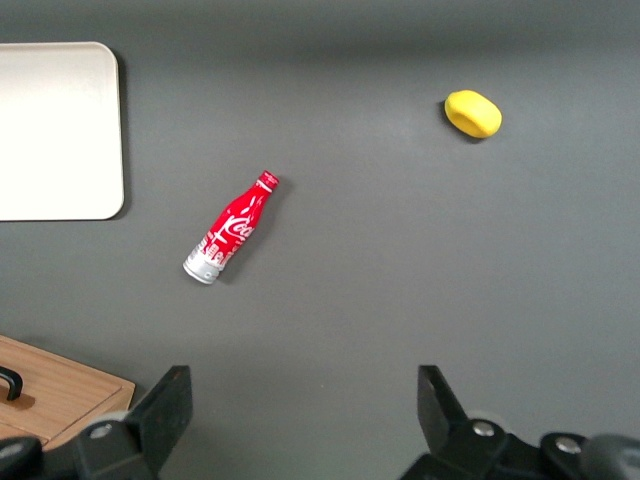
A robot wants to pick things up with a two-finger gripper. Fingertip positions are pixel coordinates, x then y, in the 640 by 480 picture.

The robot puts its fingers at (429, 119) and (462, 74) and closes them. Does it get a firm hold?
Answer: No

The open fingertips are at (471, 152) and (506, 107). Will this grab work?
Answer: Yes

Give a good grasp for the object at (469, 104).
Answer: [[454, 138], [488, 94]]

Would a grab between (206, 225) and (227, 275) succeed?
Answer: Yes

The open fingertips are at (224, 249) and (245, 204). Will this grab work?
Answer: No

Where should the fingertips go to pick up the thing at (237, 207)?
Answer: [[216, 211], [254, 240]]

